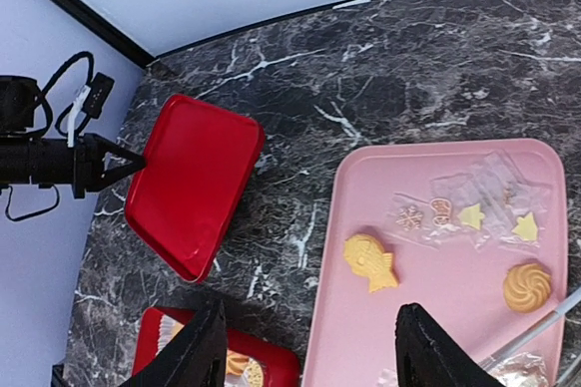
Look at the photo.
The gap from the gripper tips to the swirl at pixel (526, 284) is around 8.7 in.
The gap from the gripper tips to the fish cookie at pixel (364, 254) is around 8.1 in.
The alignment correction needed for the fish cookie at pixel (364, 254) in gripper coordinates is 1.9 in to the right and 4.8 in down.
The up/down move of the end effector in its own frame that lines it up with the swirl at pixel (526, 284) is 4.1 in down.
